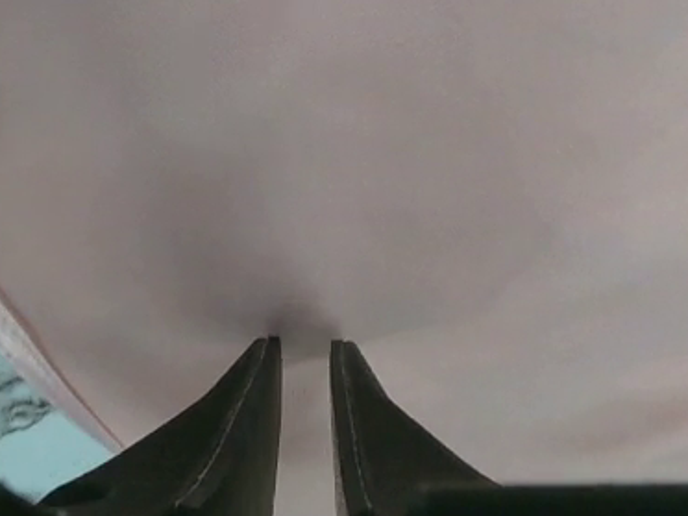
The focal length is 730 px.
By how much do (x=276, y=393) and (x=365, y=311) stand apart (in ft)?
0.09

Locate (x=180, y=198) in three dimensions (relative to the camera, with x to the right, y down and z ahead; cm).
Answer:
(-2.9, -1.1, 12.9)

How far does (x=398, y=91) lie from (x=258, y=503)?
2.67 inches

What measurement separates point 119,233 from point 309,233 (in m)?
0.04

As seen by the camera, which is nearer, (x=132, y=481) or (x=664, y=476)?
(x=132, y=481)

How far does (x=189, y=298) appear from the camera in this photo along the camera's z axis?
0.14 meters

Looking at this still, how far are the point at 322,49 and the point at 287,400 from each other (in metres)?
0.08

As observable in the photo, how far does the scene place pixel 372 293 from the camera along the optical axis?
144mm

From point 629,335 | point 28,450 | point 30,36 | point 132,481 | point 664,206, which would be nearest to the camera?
point 132,481

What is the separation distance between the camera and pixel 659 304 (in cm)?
14.8

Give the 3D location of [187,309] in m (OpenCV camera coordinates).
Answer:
(-0.032, 0.011, 0.146)

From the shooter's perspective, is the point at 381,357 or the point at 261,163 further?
the point at 381,357

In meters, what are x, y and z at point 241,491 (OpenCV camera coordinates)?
(-0.013, 0.029, 0.089)

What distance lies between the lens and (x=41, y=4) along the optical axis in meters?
0.11

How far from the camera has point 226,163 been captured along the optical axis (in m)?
0.12

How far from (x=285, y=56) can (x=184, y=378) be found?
0.255 ft

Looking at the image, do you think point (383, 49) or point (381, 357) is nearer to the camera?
point (383, 49)

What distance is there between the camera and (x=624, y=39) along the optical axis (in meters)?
0.11

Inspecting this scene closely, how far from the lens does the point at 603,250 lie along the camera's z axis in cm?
13.9

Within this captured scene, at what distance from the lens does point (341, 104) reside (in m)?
0.12

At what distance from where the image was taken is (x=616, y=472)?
184mm

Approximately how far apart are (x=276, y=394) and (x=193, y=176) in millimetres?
42

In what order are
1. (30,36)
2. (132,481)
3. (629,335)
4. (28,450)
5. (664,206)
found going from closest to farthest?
1. (132,481)
2. (30,36)
3. (664,206)
4. (629,335)
5. (28,450)
